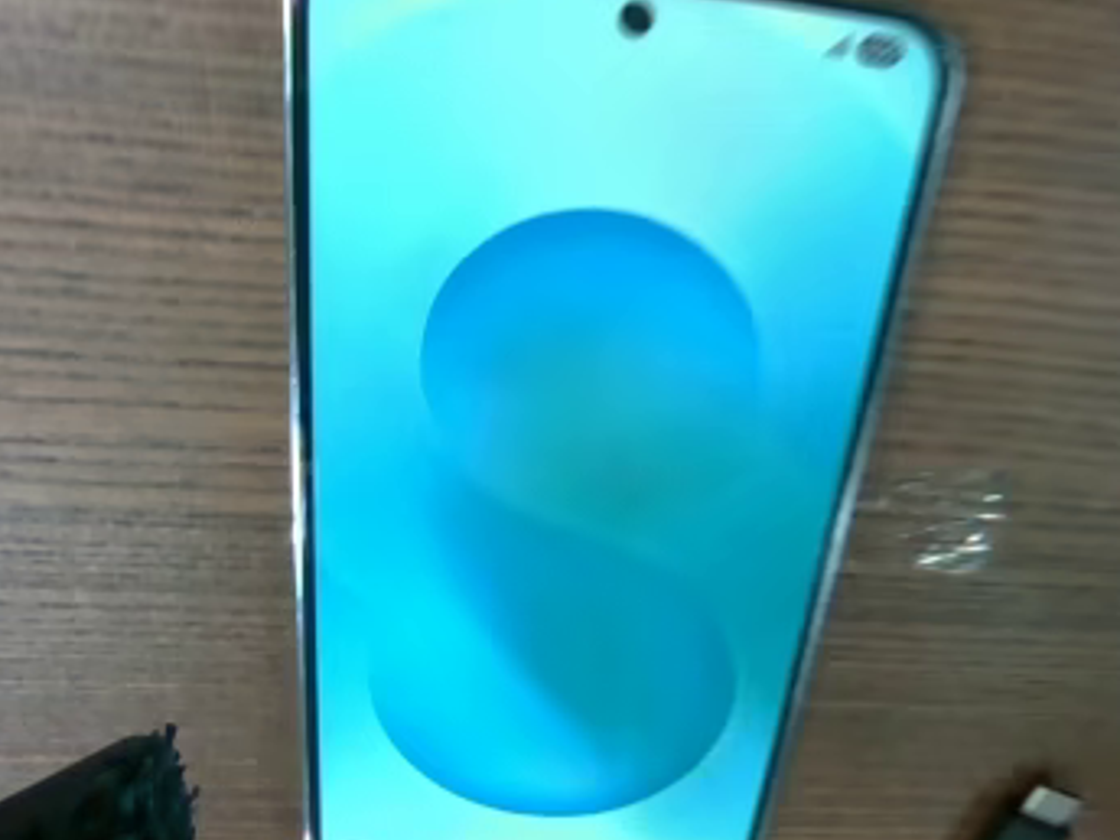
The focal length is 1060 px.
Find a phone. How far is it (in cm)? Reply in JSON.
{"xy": [616, 148], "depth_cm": 11.6}
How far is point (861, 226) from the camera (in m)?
0.122
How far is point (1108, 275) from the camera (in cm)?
13.7
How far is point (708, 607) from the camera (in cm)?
14.5
